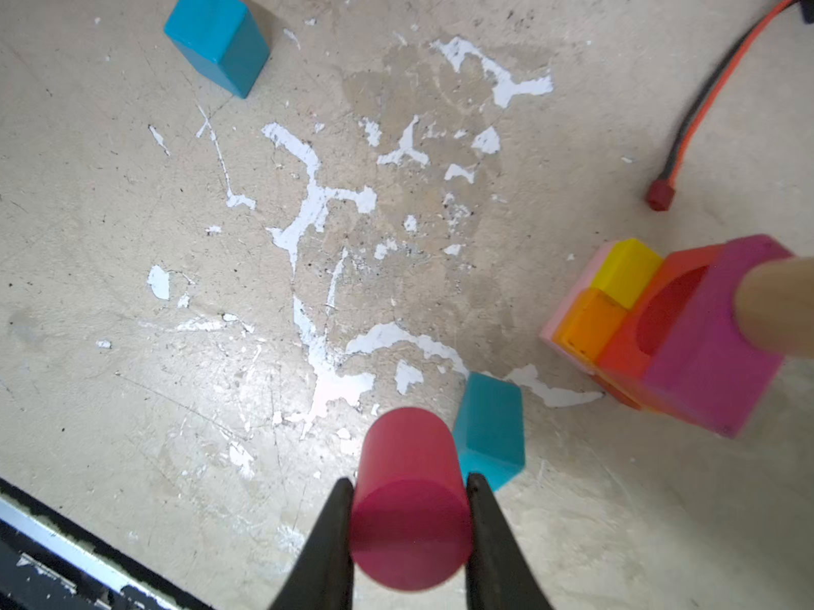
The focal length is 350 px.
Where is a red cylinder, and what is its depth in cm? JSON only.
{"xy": [409, 513], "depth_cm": 7.8}
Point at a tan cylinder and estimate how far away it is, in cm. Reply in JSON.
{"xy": [809, 314], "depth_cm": 9.4}
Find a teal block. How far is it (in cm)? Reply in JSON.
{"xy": [212, 28], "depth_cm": 15.8}
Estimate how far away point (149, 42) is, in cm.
18.7
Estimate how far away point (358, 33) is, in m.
0.189
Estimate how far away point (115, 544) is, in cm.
18.4
